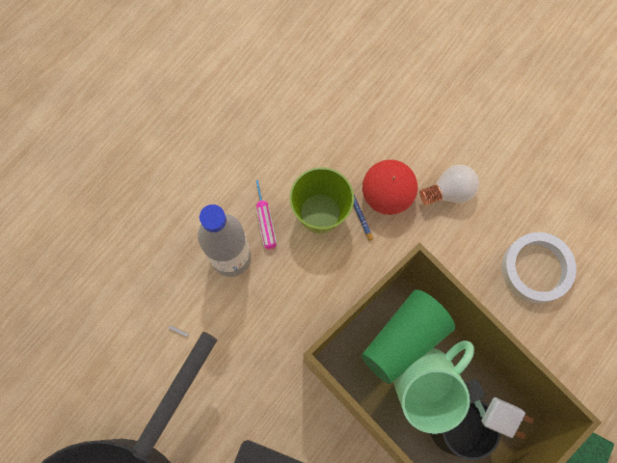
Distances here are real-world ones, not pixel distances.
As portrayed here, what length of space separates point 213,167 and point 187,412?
14.37 inches

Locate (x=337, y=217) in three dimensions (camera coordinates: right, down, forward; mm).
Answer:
(44, -21, 1045)

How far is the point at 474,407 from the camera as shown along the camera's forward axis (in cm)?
96.2

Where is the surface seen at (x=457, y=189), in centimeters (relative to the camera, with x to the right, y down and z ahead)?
(21.7, -6.1, 100.8)

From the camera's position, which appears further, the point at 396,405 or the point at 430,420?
the point at 396,405

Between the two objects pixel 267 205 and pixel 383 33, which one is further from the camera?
pixel 383 33

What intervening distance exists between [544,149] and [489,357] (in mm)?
340

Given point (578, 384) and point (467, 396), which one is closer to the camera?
point (467, 396)

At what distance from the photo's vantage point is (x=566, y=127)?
42.85 inches

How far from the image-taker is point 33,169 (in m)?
1.06

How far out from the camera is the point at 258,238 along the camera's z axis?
40.92 inches

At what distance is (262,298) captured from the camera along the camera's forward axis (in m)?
1.02

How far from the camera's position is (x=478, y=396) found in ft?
2.91

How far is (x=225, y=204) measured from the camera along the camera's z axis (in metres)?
1.05

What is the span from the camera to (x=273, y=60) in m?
1.11

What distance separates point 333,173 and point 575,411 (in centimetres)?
44.1

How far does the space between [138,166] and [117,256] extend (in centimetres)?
14.3
